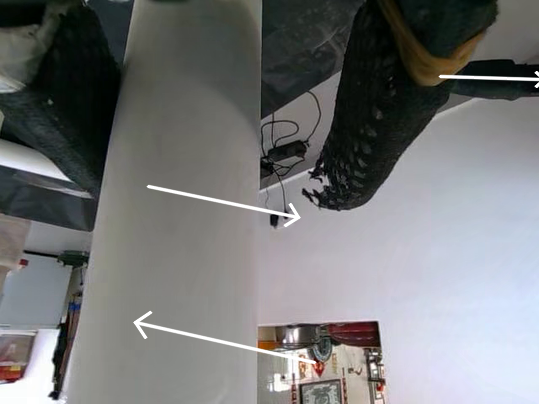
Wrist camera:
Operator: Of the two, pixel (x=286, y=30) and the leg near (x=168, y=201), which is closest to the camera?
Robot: The leg near (x=168, y=201).
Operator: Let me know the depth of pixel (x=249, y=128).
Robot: 7.5 cm.
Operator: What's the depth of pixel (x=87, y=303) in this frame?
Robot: 6.1 cm.
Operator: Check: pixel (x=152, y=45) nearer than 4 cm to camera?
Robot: No.
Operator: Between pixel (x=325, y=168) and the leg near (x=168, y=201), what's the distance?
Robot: 4.3 cm.
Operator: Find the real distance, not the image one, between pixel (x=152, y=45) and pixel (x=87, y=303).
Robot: 5.5 cm.
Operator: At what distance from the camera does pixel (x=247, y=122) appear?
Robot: 7.5 cm.
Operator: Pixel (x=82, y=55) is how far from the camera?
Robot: 6.5 cm.
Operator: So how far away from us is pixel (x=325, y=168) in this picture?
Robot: 8.8 cm.
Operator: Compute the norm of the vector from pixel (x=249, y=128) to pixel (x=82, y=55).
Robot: 3.5 cm.
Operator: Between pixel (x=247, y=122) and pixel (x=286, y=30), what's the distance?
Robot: 24.8 cm.
